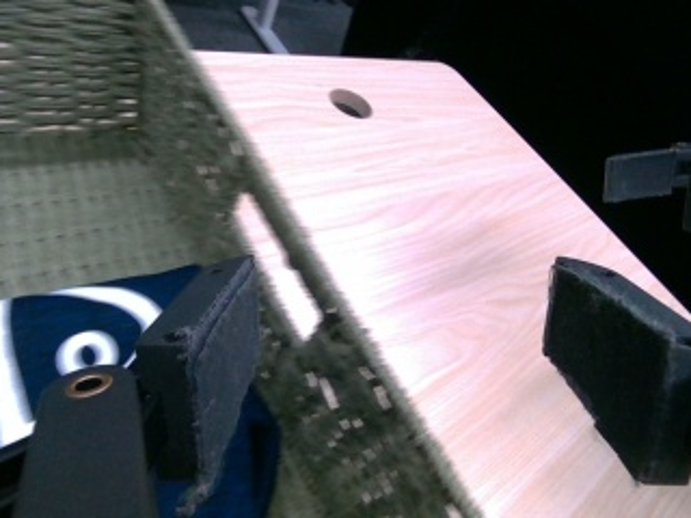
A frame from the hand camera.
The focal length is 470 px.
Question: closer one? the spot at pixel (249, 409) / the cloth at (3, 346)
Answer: cloth at (3, 346)

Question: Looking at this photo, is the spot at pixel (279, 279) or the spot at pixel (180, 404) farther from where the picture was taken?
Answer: spot at pixel (279, 279)

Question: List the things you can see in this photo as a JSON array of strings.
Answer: ["woven basket", "dark blue fabric-like item with white markings", "light wooden table with a round hole", "black gripper fingers", "pale leg of a piece of furniture in the background"]

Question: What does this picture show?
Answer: A close-up from a gripper camera shows two dark gripper fingers over the side of a woven basket, with a dark blue and white fabric-like item inside it and a light wooden table beside it.

